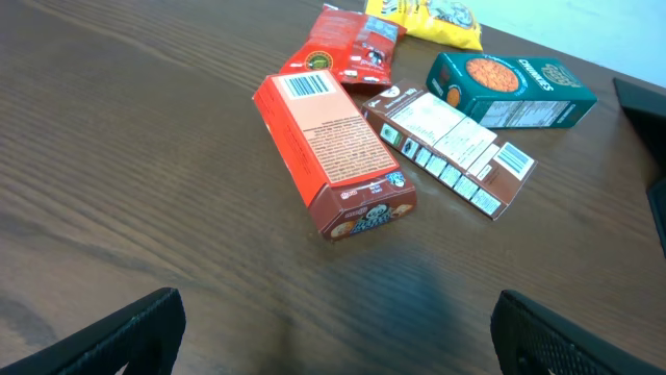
Prompt: How far into the scene is the point at <110, 139>, counting from the camera (centimeters)? Number only.
Response: 26.2

Prompt: In this picture, how far from the camera is the point at <597, 228> (centimeters)? Number only.
Response: 29.7

Prompt: Is the point at <480, 243> or is the point at <605, 76> the farther one from the camera?
Response: point at <605, 76>

Prompt: Depth to the point at <588, 42>, please. Answer in centimeters. Number only.
Response: 51.2

Prompt: depth of the point at <93, 303>
Answer in centimeters. Number only.
Response: 19.0

